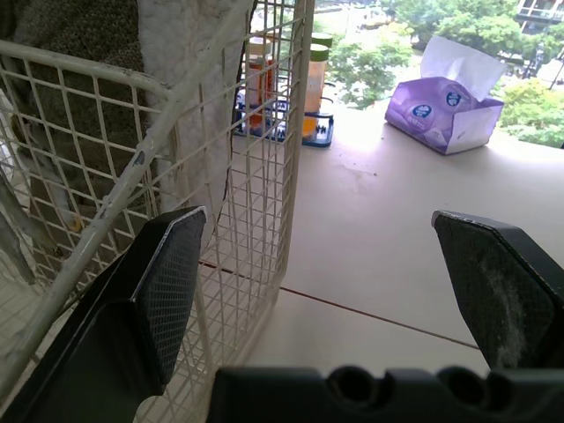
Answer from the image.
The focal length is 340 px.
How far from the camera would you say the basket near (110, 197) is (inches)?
3.2 inches
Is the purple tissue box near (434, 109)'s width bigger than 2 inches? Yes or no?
Yes
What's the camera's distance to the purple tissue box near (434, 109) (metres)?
0.514 metres
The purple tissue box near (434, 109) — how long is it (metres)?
0.164 metres
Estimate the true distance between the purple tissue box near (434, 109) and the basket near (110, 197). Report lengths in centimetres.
53.0 centimetres
